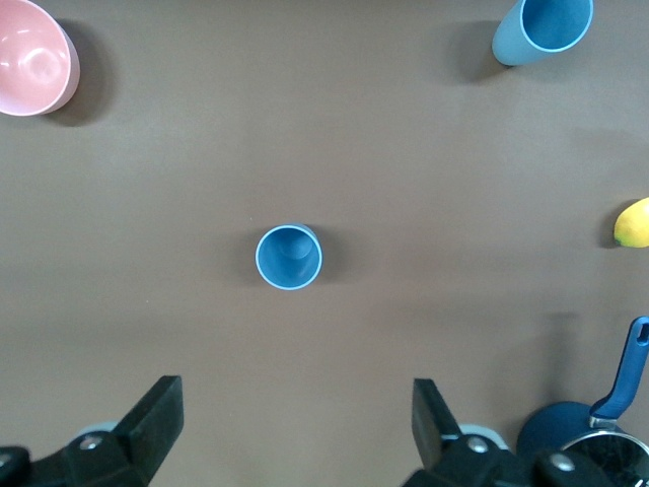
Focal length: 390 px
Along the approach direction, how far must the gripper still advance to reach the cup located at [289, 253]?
The cup located at [289, 253] is 16.0 in ahead.
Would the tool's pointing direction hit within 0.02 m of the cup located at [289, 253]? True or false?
False.
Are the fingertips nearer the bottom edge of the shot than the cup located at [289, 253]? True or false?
True.
